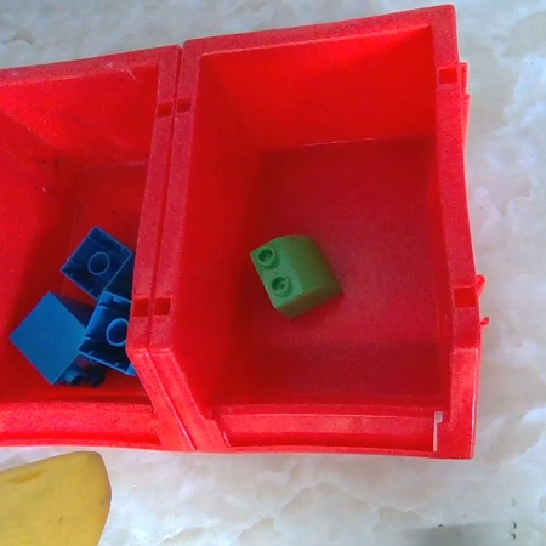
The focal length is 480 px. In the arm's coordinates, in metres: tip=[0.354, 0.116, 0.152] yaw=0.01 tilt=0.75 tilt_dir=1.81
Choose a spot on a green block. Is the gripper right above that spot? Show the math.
Green block: at (299, 279)
Spot straight below the gripper: (399, 453)
Error right in the picture ≈ -0.044 m
Error up in the picture ≈ 0.078 m
Picture right, in the arm's axes = (cos(yaw), sin(yaw)) = (cos(0.01), sin(0.01)) = (1.000, 0.010)
Picture up, in the arm's axes = (-sin(yaw), cos(yaw)) = (-0.010, 1.000)
Move = error right × picture right + error up × picture up = -0.044 × (1.000, 0.010) + 0.078 × (-0.010, 1.000) = (-0.045, 0.078) m
Goal = tip + move = (0.354, 0.116) + (-0.045, 0.078) = (0.309, 0.194) m
Length of the move = √((-0.045)² + 0.078²) = 0.090 m
Lined up (within 0.02 m)? 0.090 ≥ 0.02, so no
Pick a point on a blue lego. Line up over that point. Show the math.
Blue lego: at (47, 336)
Spot straight below the gripper: (399, 453)
Error right in the picture ≈ -0.173 m
Error up in the picture ≈ 0.056 m
Picture right, in the arm's axes = (cos(yaw), sin(yaw)) = (cos(0.01), sin(0.01)) = (1.000, 0.010)
Picture up, in the arm's axes = (-sin(yaw), cos(yaw)) = (-0.010, 1.000)
Move = error right × picture right + error up × picture up = -0.173 × (1.000, 0.010) + 0.056 × (-0.010, 1.000) = (-0.174, 0.054) m
Goal = tip + move = (0.354, 0.116) + (-0.174, 0.054) = (0.180, 0.170) m
Length of the move = √((-0.174)² + 0.054²) = 0.182 m
Lined up already (within 0.02 m)? 0.182 ≥ 0.02, so no
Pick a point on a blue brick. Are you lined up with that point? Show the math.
Blue brick: at (102, 346)
Spot straight below the gripper: (399, 453)
Error right in the picture ≈ -0.140 m
Error up in the picture ≈ 0.048 m
Picture right, in the arm's axes = (cos(yaw), sin(yaw)) = (cos(0.01), sin(0.01)) = (1.000, 0.010)
Picture up, in the arm's axes = (-sin(yaw), cos(yaw)) = (-0.010, 1.000)
Move = error right × picture right + error up × picture up = -0.140 × (1.000, 0.010) + 0.048 × (-0.010, 1.000) = (-0.140, 0.047) m
Goal = tip + move = (0.354, 0.116) + (-0.140, 0.047) = (0.214, 0.163) m
Length of the move = √((-0.140)² + 0.047²) = 0.148 m
Lined up (within 0.02 m)? 0.148 ≥ 0.02, so no
